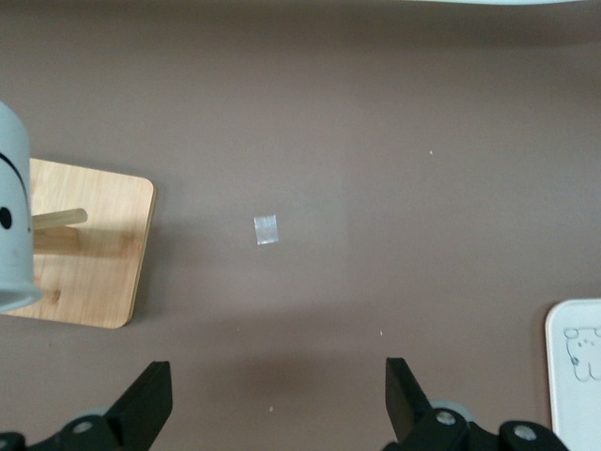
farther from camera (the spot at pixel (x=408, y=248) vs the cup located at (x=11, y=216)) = the spot at pixel (x=408, y=248)
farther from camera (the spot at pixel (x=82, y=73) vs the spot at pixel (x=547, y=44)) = the spot at pixel (x=547, y=44)
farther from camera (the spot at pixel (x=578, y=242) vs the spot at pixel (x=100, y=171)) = the spot at pixel (x=578, y=242)
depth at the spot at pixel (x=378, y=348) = 408 millimetres
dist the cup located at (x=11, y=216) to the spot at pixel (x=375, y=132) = 364 millimetres
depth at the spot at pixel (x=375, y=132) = 429 millimetres
